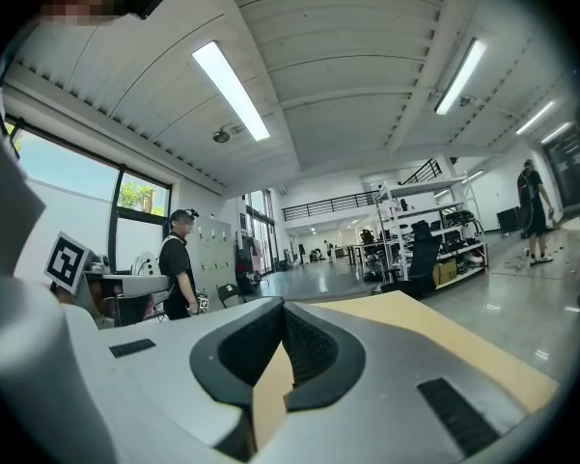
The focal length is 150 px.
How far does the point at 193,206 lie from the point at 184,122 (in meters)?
1.457

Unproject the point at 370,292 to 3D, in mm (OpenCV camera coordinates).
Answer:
(1392, 1054, 2255)

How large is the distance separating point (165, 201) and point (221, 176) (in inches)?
46.93

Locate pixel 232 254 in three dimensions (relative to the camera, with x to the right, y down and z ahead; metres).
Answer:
(-1.069, 0.413, 2.565)

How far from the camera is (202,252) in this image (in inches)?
75.66

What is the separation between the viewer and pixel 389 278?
2344mm

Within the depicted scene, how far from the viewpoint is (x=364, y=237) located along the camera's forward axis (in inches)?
179.43

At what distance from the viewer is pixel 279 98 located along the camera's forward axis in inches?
52.15

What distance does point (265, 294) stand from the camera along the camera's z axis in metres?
2.944

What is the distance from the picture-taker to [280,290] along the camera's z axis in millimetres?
3096

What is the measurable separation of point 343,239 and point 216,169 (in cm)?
438.1

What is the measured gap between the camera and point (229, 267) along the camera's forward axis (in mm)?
2404

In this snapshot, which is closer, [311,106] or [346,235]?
[311,106]

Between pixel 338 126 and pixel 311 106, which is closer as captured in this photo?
pixel 311 106

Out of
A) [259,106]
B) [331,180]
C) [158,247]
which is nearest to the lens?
[259,106]

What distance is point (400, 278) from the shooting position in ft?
6.270

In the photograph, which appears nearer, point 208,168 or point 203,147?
point 203,147

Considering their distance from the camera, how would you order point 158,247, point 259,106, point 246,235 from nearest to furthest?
point 259,106, point 158,247, point 246,235

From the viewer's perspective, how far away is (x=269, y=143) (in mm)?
2077

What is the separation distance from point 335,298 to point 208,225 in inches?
99.17

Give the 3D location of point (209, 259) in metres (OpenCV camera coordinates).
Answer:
(-1.220, 0.416, 2.035)

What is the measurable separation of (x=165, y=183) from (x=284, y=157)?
2214mm

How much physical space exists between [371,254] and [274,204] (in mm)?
3441
